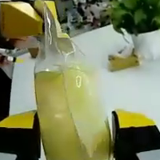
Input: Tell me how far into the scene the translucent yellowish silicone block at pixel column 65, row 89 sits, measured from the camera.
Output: 0.093 metres
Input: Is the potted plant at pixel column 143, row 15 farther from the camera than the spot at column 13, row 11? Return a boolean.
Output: True
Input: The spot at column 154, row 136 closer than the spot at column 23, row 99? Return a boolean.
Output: True
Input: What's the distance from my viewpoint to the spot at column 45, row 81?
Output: 0.095 metres
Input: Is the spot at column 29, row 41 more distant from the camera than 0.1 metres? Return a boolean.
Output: True
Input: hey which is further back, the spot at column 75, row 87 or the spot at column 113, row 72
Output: The spot at column 113, row 72
